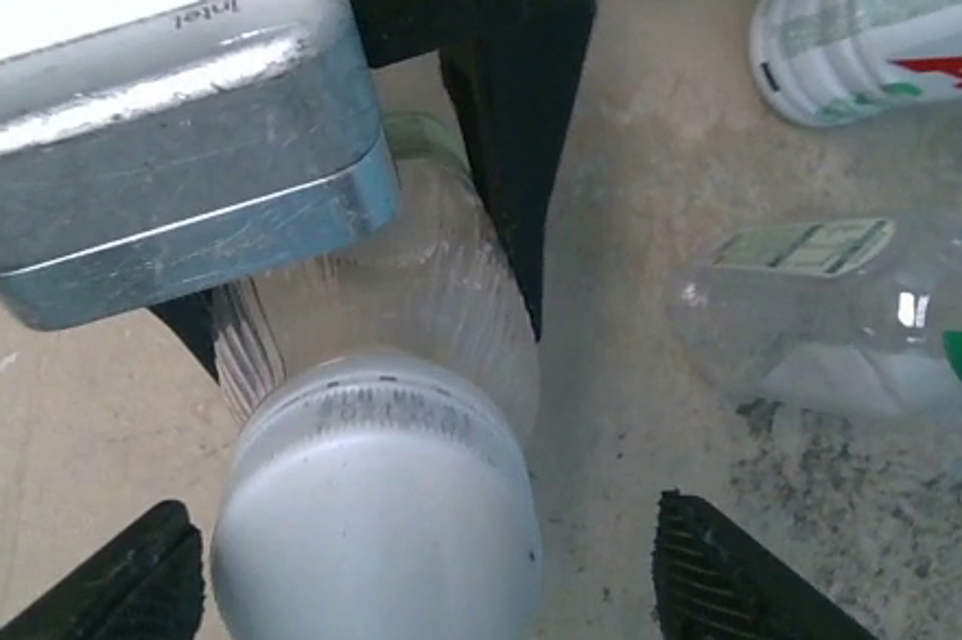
Answer true or false: in the wrist camera view, the gripper is to the left of the white-labelled bottle at (x=864, y=317).
Options: false | true
true

Tallying items from right to left across the image, does the white-labelled bottle at (x=864, y=317) get tallied before the white cap at (x=379, y=540)?
Options: no | yes
yes

If the white cap at (x=379, y=540) and the white-labelled bottle at (x=864, y=317) were towed in a line straight toward the camera, would the white-labelled bottle at (x=864, y=317) be in front?
Options: no | yes
no

Is the claim 'the white cap at (x=379, y=540) is nearer the camera than the white-labelled bottle at (x=864, y=317)' false?
Options: yes | no
no

Reading the image line by line, starting at the top like a page of text, which of the white-labelled bottle at (x=864, y=317) or the white cap at (x=379, y=540) comes earlier?
Options: the white cap | the white-labelled bottle
the white-labelled bottle

